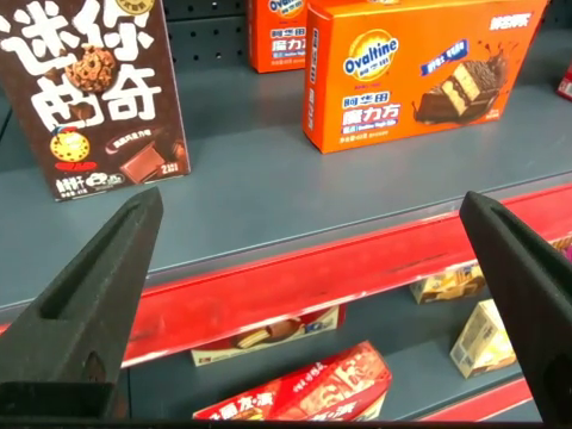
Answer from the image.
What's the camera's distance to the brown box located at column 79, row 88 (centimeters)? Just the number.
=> 22.6
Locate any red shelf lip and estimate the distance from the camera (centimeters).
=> column 384, row 257, 25.2 centimetres
